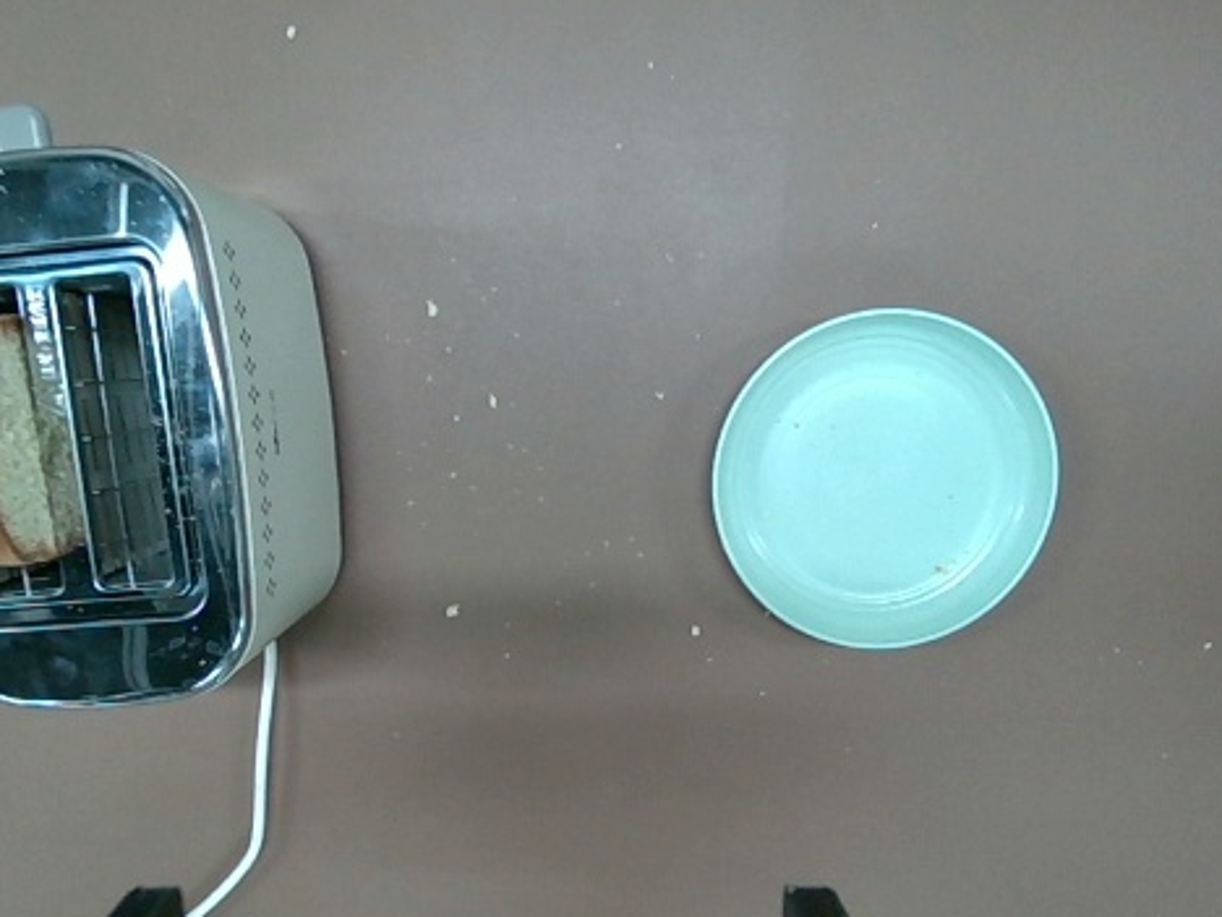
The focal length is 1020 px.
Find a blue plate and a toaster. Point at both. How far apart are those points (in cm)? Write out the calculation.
Blue plate: pixel (889, 450), depth ≈ 59.8 cm
Toaster: pixel (163, 293), depth ≈ 43.1 cm
Difference in the image plane ≈ 37.0 cm
Depth difference = 59.8 - 43.1 = 16.7 cm
Straight-line distance = √(difference in the image plane² + depth difference²) = √(37.0² + 16.7²) = 40.6 cm
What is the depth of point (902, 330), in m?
0.579
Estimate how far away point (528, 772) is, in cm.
64.9
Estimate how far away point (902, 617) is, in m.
0.607
